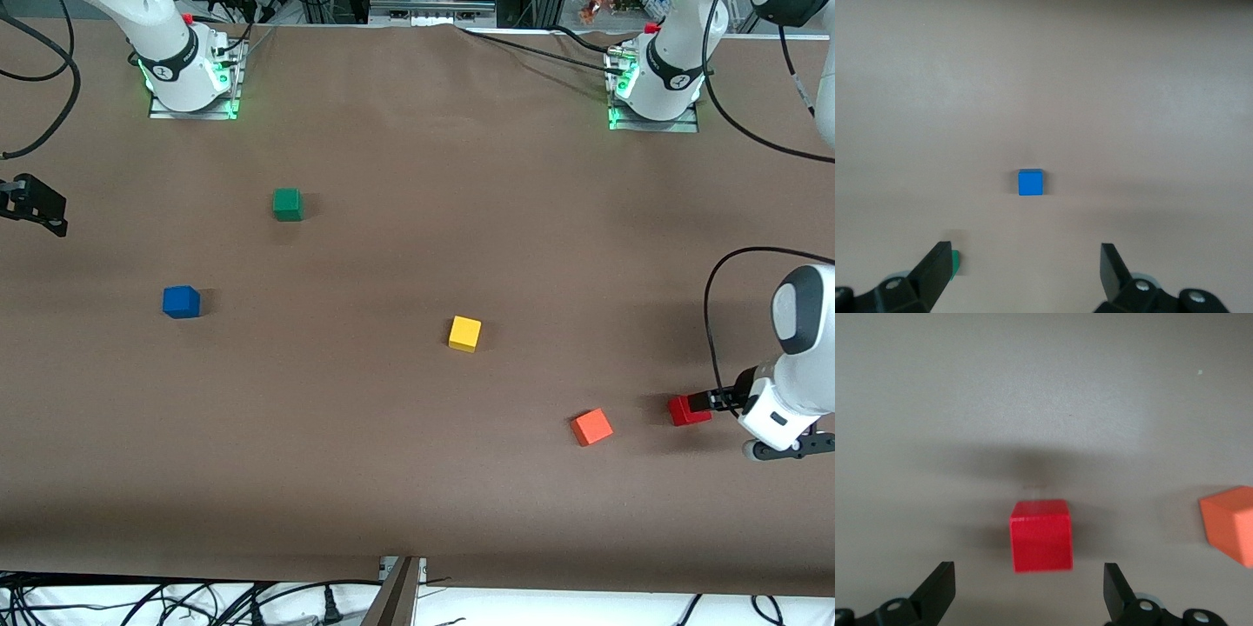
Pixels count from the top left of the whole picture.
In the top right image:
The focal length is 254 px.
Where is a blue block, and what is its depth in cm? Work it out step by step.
Pixel: (1030, 183)
Endpoints: (1018, 182), (1042, 182)
Apparent size = 1042 - 1018 = 24 px
True size ≈ 5.2 cm
Depth = focal length · true size / apparent size = 254 · 5.2 / 24 = 55.0 cm
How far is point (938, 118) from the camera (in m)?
0.557
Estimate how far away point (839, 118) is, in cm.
55.1
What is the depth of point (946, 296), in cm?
62.6
